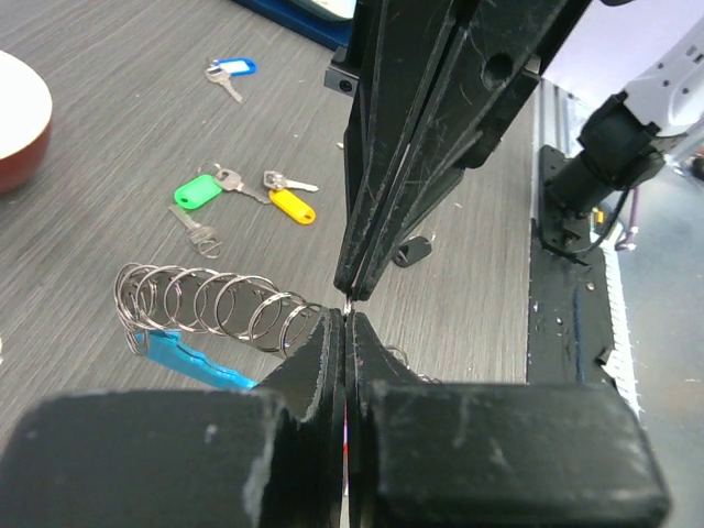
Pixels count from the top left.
[request] Depth of the spot at pixel (662, 171) minus depth of the spot at pixel (512, 343)? Give it in millimeters. Answer in JSON.
[reply] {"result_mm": 321}
[request] Check whether the spot at pixel (155, 477) lies at a greater depth than the spot at pixel (420, 271). Answer in JSON.
[reply] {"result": false}
[request] What is the true 3D distance from the spot at pixel (45, 394) to the spot at pixel (420, 271)? Give it in millimeters. Answer in JSON.
[reply] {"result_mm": 304}
[request] Work out how far the spot at pixel (652, 431) is from the camera's viewpoint. Give it in millimeters. Answer in JSON.
[reply] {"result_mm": 412}
